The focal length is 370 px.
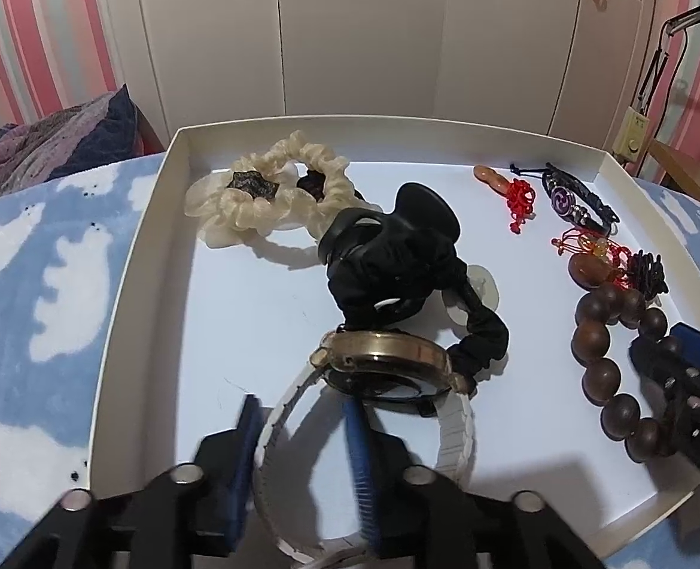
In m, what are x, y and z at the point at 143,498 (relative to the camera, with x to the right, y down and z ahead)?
(-0.043, 0.046, 0.061)

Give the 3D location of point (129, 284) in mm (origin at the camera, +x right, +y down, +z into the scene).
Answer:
(-81, -1, 120)

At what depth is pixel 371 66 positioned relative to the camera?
817 millimetres

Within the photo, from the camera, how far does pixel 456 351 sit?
131 mm

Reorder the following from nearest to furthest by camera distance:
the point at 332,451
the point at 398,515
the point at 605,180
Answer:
the point at 398,515 < the point at 332,451 < the point at 605,180

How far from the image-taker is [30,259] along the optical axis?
0.528ft

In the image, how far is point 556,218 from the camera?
8.76 inches

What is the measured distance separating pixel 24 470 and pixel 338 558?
0.427ft

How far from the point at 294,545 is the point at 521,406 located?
10.3cm

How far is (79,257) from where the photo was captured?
0.166 metres

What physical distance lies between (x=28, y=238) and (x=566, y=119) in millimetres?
1303

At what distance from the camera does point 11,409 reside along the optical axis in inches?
4.15

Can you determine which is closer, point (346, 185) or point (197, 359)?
point (197, 359)

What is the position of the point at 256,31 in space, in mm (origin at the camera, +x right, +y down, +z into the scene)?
(-192, -598, 698)

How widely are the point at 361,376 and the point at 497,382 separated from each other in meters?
0.069

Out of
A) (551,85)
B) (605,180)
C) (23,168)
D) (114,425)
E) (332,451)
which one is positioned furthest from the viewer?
(551,85)

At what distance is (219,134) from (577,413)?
24.1 centimetres

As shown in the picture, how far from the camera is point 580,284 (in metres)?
0.184

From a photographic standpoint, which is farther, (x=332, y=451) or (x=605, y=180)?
(x=605, y=180)

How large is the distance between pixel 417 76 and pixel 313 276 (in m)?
0.895

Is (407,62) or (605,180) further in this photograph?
(407,62)

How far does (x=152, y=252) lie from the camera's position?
143 millimetres

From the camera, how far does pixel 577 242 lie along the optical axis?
208 mm
